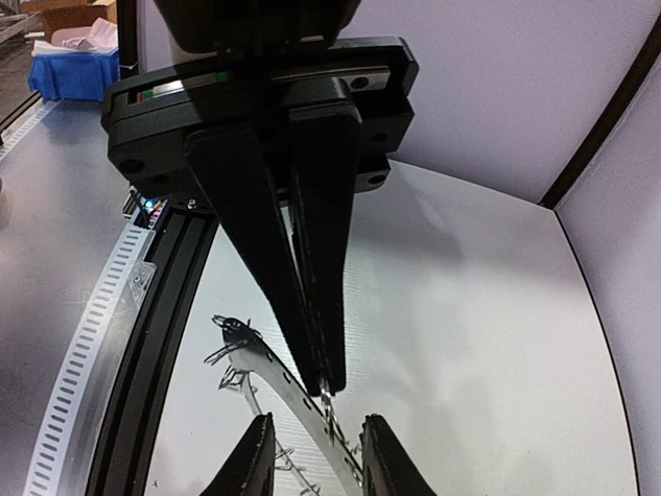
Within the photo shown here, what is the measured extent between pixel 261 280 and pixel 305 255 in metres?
0.013

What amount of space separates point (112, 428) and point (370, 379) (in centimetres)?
28.8

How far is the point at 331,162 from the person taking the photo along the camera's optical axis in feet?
0.296

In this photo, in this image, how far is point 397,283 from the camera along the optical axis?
0.496 metres

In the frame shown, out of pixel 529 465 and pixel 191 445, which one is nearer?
pixel 191 445

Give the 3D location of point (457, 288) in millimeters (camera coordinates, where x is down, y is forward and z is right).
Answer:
(61, 516, 193)

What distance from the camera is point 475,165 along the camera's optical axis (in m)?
0.746

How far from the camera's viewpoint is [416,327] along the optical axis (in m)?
0.453

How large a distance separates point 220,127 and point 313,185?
0.029 metres

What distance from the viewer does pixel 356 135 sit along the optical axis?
0.090m

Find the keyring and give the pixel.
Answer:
(270,371)

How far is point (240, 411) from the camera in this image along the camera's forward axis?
1.091ft

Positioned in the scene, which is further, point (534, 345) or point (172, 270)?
point (534, 345)

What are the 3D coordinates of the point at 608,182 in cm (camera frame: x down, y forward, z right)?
(-14.4, 61.3, 61.1)

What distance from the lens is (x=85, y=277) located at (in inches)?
14.85

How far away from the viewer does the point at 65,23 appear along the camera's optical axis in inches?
21.72

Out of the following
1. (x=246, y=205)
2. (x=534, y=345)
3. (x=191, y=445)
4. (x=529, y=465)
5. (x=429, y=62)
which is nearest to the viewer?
(x=246, y=205)

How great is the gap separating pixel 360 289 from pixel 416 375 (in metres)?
0.135
